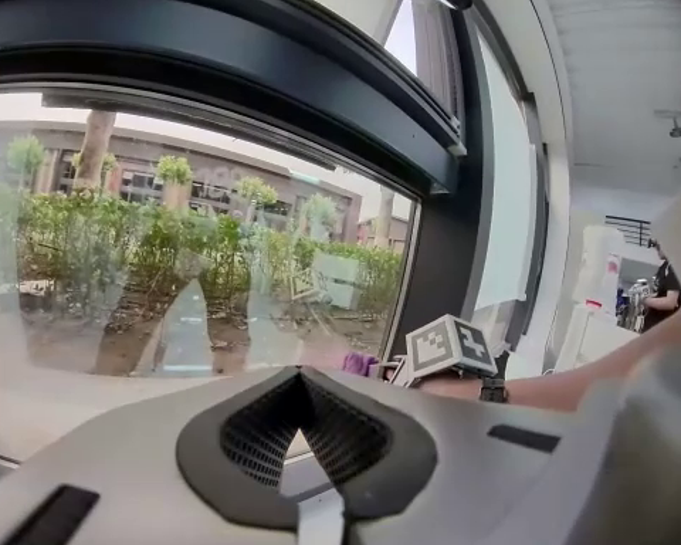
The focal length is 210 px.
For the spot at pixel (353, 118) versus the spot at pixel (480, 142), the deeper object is the spot at pixel (480, 142).
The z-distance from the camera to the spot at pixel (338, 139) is 0.23 metres.
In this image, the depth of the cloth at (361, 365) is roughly 0.36 metres.
